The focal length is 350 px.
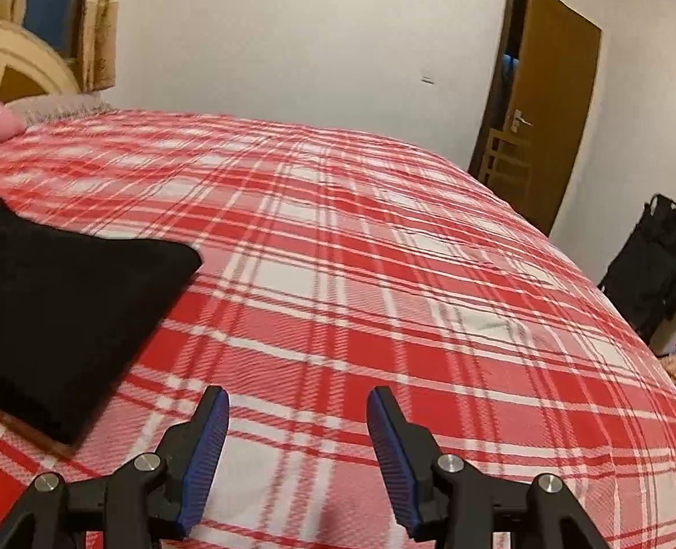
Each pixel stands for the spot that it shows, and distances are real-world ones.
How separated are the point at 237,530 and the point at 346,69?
2.388 meters

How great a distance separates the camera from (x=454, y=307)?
29.0 centimetres

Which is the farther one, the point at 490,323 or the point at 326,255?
the point at 326,255

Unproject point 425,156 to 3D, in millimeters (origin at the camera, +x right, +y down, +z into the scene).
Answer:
(296, -394, 1113)

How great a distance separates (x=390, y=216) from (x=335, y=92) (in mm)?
1946

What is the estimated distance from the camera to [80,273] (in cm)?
20.5

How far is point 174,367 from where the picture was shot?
17.3cm

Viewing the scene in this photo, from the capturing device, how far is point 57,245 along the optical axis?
0.747 ft

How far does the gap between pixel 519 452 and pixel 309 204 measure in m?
0.375

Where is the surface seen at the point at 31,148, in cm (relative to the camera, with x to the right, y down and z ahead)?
(-72.1, -33.2, 57.2)

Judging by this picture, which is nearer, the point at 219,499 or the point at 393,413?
the point at 393,413

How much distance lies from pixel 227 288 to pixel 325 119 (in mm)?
2174

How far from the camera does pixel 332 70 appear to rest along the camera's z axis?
79.43 inches

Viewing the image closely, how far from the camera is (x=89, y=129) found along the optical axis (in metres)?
0.803

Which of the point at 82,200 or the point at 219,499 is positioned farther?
the point at 82,200

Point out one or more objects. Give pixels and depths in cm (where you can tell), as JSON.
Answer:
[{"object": "pants", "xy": [22, 298], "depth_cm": 16.7}, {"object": "black bag", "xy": [660, 264]}, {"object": "brown door", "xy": [556, 103], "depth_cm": 192.0}]

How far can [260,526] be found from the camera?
116mm

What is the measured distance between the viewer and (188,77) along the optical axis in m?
1.944
